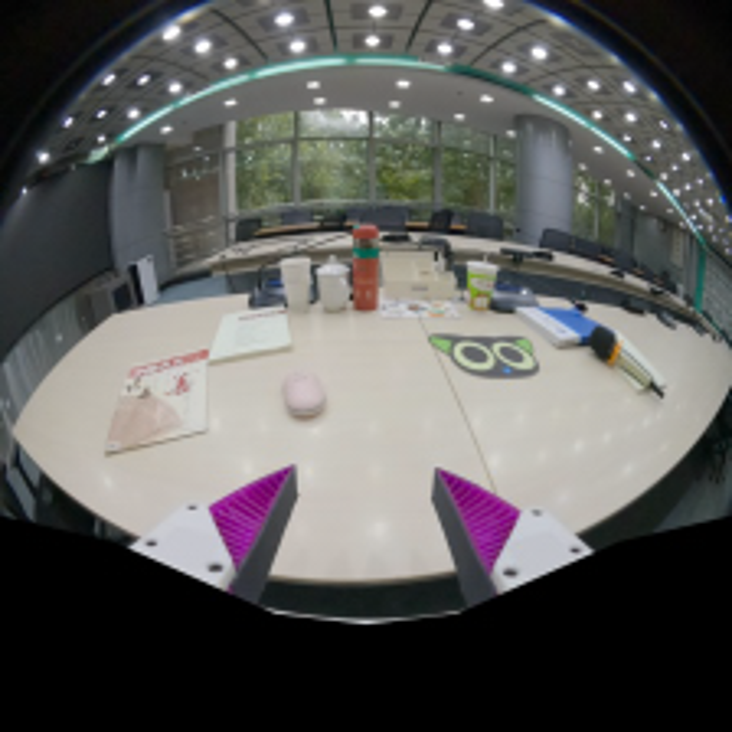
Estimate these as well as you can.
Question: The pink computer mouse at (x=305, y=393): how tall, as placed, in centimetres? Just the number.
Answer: 2.5

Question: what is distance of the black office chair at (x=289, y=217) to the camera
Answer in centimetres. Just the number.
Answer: 396.0

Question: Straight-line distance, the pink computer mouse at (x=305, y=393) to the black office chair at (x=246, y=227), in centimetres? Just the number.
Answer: 449.4

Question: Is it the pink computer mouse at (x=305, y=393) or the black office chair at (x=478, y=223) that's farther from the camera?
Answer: black office chair

